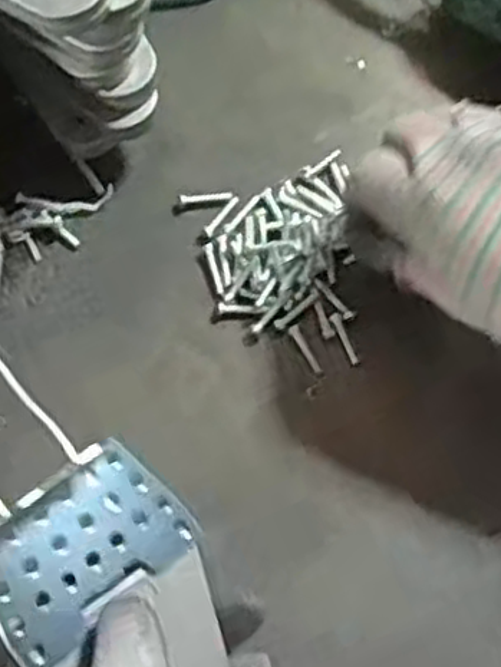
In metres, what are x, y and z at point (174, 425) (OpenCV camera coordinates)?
(-0.031, 0.037, 0.379)

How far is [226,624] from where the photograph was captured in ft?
1.01

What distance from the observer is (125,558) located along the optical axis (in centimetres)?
28.8

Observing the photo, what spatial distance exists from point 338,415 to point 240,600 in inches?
3.84

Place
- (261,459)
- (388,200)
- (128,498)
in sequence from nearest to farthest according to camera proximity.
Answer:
(128,498), (388,200), (261,459)

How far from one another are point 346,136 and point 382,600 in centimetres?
20.2

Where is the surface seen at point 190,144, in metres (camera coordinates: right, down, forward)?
(-0.027, -0.084, 0.425)

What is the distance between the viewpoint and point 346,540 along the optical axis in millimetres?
359

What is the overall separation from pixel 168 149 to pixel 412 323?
13.1cm

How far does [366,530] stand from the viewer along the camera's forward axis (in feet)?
1.18

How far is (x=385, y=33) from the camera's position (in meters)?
0.45

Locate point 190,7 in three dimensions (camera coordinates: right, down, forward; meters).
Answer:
(-0.028, -0.150, 0.449)

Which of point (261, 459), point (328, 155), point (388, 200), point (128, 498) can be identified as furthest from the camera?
point (328, 155)

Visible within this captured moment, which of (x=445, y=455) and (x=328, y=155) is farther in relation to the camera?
(x=328, y=155)

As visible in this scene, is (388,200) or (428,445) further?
(428,445)

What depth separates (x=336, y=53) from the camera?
447mm

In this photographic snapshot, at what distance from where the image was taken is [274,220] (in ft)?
1.34

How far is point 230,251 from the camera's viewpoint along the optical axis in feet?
1.32

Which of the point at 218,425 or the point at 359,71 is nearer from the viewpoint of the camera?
the point at 218,425

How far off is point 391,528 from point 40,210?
19.9 cm

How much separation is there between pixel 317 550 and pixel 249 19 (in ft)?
0.81

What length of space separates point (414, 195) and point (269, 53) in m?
0.15

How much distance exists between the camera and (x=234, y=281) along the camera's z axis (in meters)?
0.40
